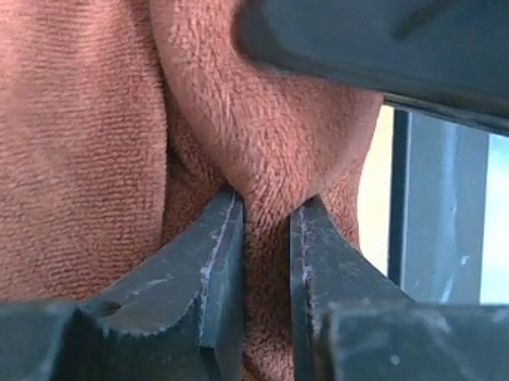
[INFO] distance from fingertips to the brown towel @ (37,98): 60 millimetres.
